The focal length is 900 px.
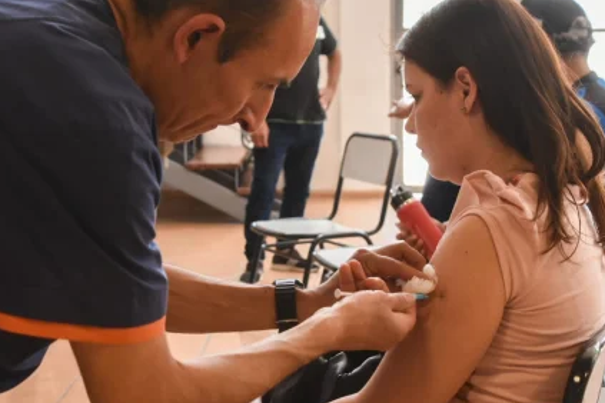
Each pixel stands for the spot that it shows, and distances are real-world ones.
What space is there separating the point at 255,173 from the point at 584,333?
3.63m

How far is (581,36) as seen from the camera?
2472 mm

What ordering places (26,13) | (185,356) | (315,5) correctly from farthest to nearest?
1. (185,356)
2. (315,5)
3. (26,13)

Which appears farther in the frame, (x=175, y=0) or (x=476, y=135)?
(x=476, y=135)

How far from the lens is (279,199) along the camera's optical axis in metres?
7.28

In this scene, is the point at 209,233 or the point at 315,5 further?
the point at 209,233

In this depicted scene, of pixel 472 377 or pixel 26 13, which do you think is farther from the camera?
pixel 472 377

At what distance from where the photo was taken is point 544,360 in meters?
1.20

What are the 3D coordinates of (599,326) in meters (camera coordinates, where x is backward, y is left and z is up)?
(-1.26, -0.42, -0.18)

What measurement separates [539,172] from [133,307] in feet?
2.21

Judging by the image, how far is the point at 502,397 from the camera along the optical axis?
3.91ft

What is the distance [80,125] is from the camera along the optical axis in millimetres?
794

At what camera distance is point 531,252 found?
3.83 ft

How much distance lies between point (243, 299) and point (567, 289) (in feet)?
1.60

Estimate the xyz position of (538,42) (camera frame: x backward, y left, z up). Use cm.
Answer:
(-130, -34, 23)

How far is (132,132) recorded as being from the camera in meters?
0.82

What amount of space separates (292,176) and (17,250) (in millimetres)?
4122

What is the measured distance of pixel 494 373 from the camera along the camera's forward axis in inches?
47.1

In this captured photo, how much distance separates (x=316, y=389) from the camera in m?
1.41

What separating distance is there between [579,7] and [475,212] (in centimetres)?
154

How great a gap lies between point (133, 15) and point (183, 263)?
14.4 feet

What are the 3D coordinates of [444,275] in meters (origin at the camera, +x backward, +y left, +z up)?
(-1.16, -0.18, -0.09)

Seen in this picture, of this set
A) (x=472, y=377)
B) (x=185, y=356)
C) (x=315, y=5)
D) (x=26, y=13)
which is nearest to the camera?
(x=26, y=13)
